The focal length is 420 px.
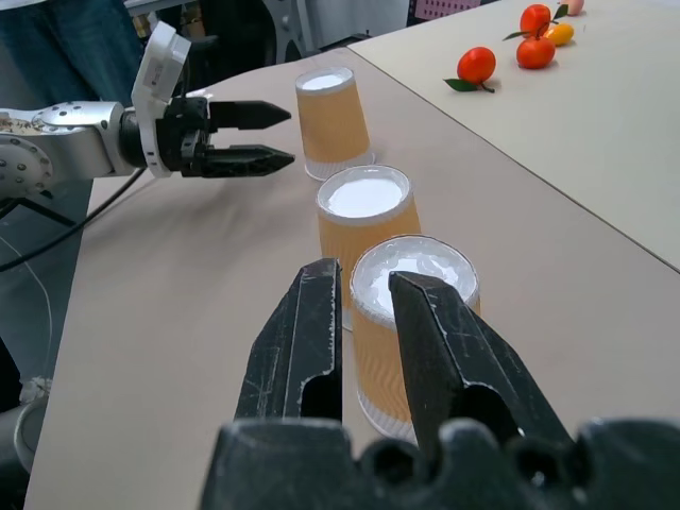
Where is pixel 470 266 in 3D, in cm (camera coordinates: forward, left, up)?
(16.5, -5.4, -0.5)

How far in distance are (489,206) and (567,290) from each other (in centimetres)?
10.2

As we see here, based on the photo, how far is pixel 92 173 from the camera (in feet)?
1.19

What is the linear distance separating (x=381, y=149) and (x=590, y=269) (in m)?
0.23

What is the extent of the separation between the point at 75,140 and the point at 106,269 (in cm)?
11.0

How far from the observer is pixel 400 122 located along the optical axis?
48.8 cm

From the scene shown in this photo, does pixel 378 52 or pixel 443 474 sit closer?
pixel 443 474

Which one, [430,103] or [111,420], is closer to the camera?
[111,420]

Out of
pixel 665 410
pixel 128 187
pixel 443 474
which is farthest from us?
pixel 128 187

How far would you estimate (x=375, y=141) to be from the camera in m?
0.46

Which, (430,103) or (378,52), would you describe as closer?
(430,103)

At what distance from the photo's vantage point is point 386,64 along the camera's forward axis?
2.114ft

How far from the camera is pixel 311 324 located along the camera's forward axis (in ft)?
0.23

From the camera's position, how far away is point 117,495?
22.0 cm

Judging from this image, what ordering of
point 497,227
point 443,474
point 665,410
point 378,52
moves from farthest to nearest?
1. point 378,52
2. point 497,227
3. point 665,410
4. point 443,474

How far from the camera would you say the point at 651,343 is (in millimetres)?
235

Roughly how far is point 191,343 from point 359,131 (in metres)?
0.24

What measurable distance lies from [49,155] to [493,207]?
373 mm

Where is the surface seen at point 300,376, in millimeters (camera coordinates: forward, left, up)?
(62, 5, -18)

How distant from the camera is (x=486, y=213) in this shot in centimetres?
34.2

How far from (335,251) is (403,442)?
6.75 inches

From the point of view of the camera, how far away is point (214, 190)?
0.43m

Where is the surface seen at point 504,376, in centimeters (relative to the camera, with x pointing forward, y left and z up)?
(6.4, -2.6, -1.9)
